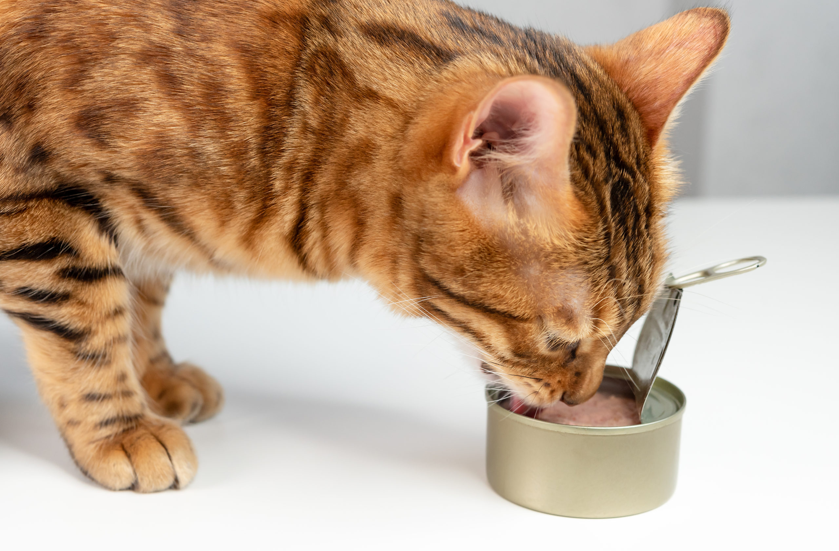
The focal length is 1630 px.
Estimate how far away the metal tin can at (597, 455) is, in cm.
61.9
